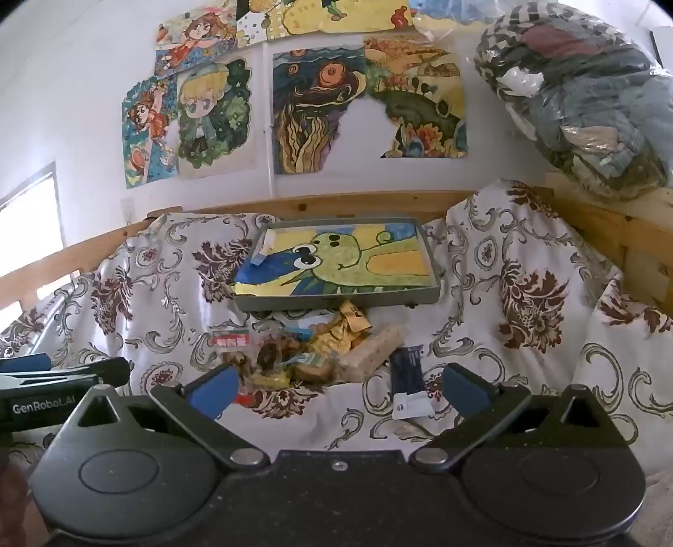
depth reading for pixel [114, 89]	721 mm
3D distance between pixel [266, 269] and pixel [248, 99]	515 mm
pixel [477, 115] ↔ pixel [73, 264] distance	1049 mm
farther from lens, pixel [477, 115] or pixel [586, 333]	Pixel [477, 115]
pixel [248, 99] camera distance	731 mm
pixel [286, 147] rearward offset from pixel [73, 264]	285 mm
